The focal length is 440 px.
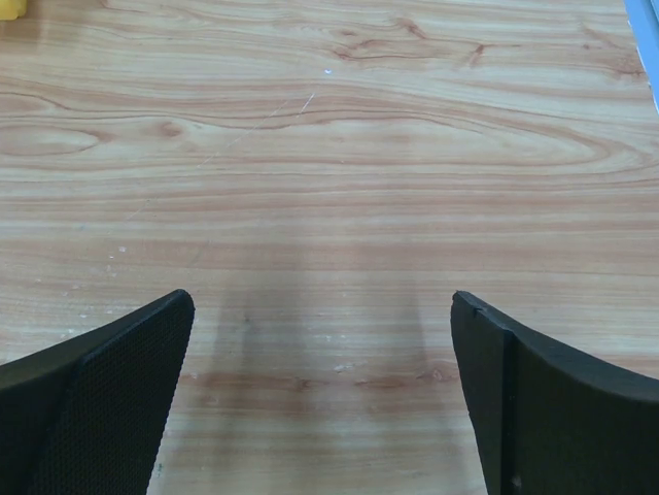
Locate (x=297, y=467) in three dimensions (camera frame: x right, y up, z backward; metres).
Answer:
(-0.012, -0.081, -0.164)

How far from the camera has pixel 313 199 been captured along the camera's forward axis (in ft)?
0.660

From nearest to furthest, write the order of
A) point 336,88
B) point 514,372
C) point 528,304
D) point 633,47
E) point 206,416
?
point 514,372 < point 206,416 < point 528,304 < point 336,88 < point 633,47

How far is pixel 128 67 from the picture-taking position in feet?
0.700

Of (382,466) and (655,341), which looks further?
(655,341)

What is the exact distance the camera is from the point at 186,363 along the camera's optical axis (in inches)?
6.76

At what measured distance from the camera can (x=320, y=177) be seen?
0.205 meters

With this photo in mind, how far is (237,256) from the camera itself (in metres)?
0.188

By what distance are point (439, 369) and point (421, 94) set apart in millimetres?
138

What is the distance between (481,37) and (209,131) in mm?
161

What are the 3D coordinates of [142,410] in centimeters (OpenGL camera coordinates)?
(-4.7, -4.2, -11.3)

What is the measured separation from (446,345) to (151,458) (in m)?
0.118

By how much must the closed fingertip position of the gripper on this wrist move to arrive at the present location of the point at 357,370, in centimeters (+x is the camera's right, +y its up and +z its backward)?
(1.4, -3.1, -2.9)

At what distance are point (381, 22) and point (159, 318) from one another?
201mm

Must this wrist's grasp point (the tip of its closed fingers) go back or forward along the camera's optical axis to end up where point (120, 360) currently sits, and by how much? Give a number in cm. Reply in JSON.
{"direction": "back", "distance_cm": 4.7}

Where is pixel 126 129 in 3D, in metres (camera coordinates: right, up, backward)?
(-0.092, 0.054, -0.202)

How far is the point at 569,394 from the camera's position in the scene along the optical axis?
2.89 inches

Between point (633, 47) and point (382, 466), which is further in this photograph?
point (633, 47)

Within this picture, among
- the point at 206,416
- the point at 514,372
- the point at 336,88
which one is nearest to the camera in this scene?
the point at 514,372

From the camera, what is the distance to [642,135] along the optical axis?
0.237 meters

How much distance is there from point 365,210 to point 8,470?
0.157 metres

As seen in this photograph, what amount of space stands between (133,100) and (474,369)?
0.187m

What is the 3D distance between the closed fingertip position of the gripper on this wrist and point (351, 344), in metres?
0.040

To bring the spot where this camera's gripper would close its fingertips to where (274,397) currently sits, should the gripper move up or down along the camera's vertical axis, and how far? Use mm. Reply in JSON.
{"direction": "down", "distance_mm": 39}

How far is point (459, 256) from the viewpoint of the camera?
20.0cm

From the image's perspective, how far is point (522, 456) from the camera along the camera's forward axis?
0.092 metres

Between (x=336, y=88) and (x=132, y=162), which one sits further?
(x=336, y=88)
